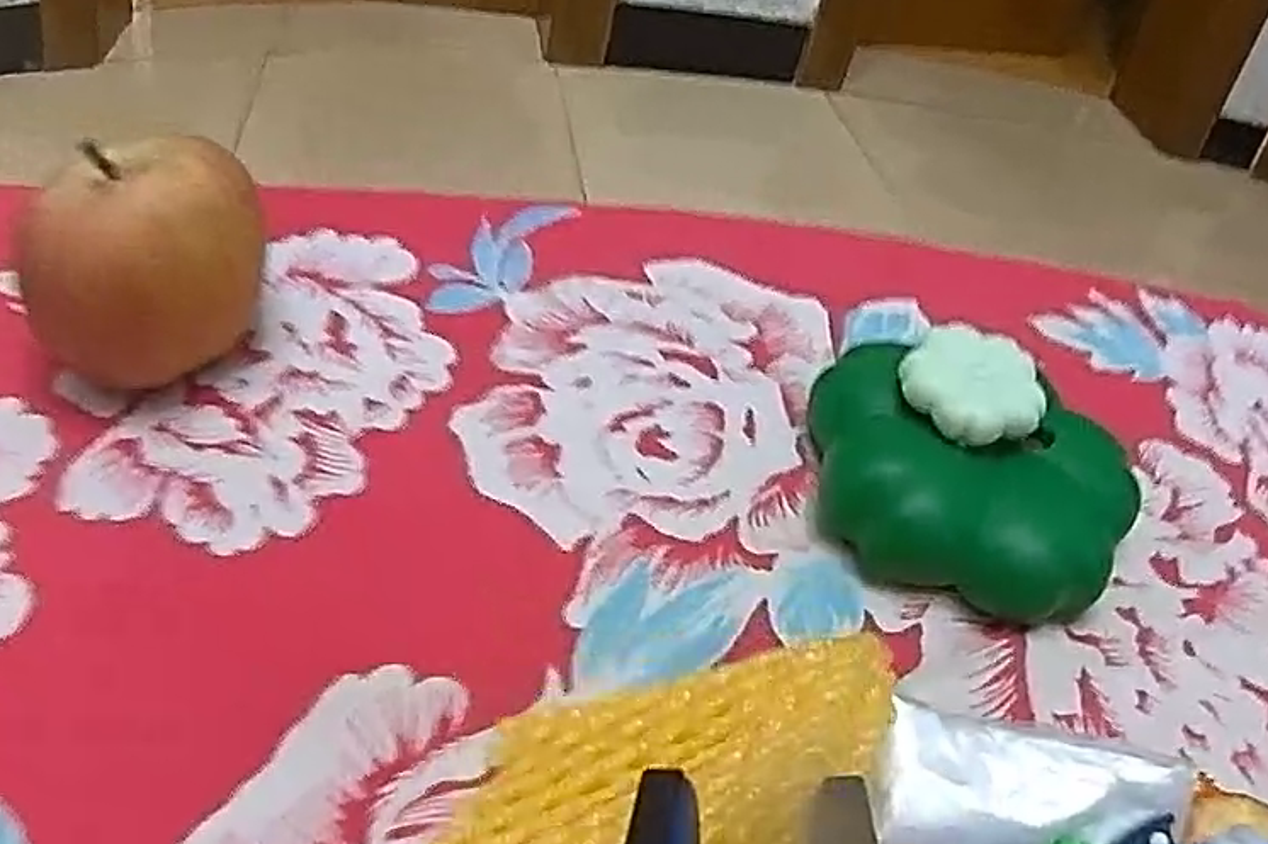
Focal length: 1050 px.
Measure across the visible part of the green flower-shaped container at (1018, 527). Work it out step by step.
Physical size: about 8.7 cm
Edges: (815, 449), (1129, 526)
Size in the image = sqrt((1129 - 815)^2 + (526 - 449)^2) = 323 px
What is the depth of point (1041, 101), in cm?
208.5
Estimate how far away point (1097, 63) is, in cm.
237.0
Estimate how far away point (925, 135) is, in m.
1.784
